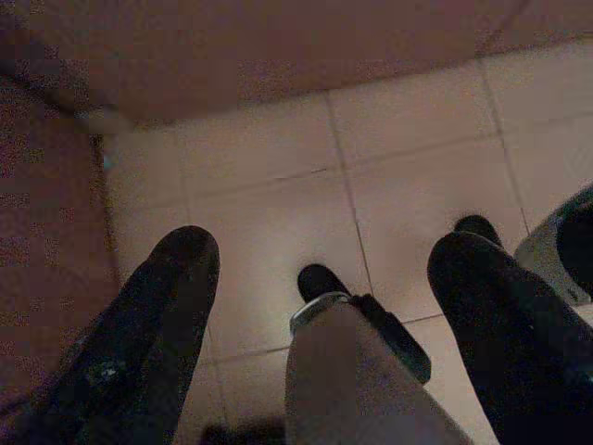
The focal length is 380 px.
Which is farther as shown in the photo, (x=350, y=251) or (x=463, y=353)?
(x=350, y=251)

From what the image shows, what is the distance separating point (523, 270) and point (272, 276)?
56.3 centimetres

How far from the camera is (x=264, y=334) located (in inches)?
24.27

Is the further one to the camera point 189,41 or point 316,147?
point 316,147

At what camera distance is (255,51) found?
0.488 m

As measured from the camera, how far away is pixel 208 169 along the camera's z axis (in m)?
0.642

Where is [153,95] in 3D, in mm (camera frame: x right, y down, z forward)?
(-220, -185, 558)

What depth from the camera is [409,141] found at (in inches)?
25.29

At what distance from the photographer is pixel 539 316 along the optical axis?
0.065 metres

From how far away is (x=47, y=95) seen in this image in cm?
50.2

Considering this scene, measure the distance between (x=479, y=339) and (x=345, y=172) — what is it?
57.1 centimetres

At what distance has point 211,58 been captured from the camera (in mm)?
484

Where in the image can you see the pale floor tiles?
[260, 185]

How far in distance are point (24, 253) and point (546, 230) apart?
519mm

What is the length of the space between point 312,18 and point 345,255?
356mm

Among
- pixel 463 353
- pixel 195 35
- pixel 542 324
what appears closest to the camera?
pixel 542 324

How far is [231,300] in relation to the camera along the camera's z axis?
62.2 centimetres

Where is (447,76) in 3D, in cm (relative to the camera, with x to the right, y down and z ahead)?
(25.4, -24.7, 64.9)
